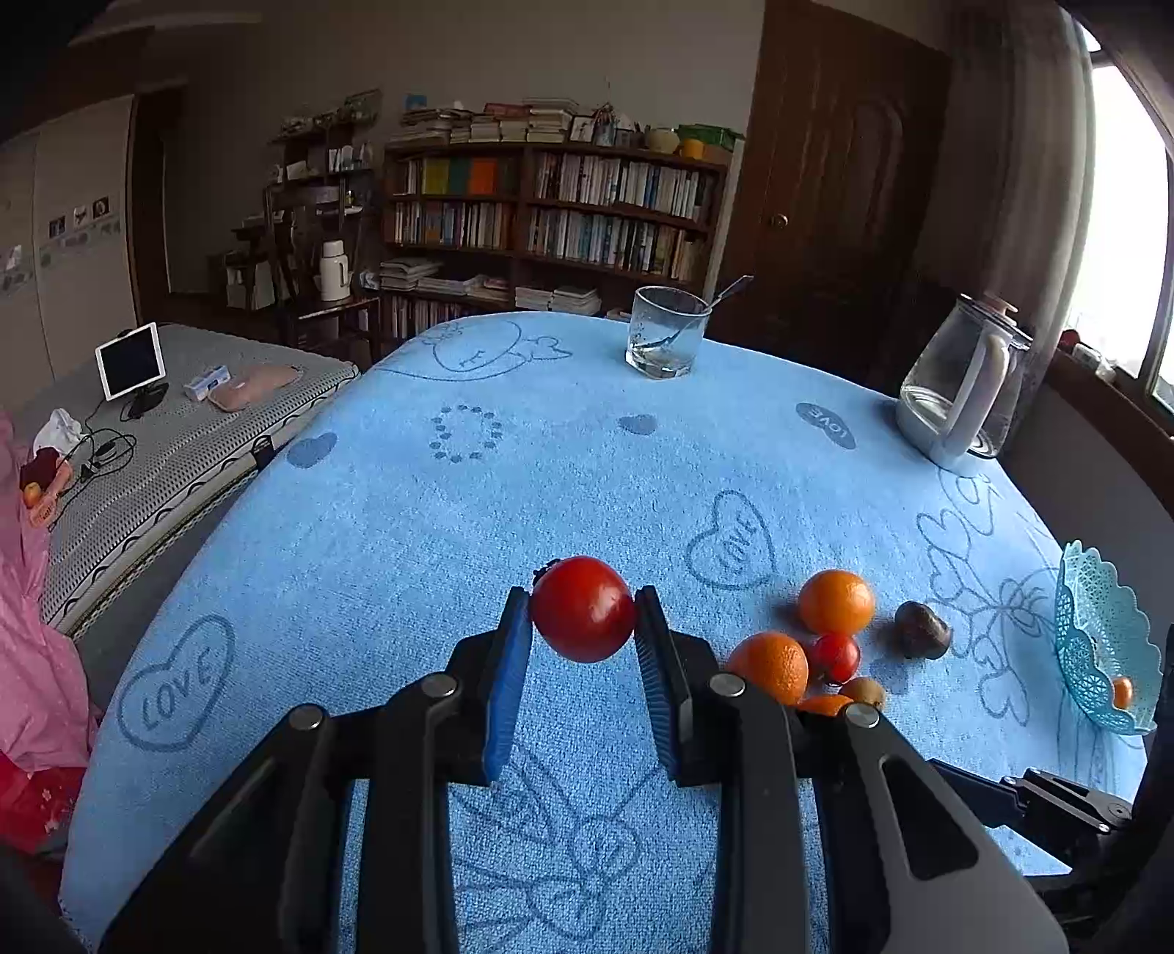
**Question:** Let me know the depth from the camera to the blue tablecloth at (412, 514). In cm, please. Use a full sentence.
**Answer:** The camera is separated from the blue tablecloth at (412, 514) by 24 cm.

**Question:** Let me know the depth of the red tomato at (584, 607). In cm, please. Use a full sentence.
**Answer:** The camera is separated from the red tomato at (584, 607) by 11 cm.

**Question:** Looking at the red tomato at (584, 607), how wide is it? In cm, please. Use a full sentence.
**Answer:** The true width of the red tomato at (584, 607) is 3 cm.

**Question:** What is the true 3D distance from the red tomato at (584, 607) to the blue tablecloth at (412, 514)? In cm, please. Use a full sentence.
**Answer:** Measured point to point, the red tomato at (584, 607) and the blue tablecloth at (412, 514) are 16 cm apart.

